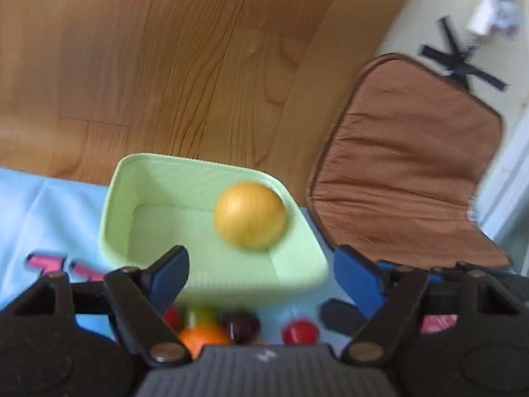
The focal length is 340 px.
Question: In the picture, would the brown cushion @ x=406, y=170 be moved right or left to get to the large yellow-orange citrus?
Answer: left

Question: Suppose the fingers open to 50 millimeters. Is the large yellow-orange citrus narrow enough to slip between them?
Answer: no

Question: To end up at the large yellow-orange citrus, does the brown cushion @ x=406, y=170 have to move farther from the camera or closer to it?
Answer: closer

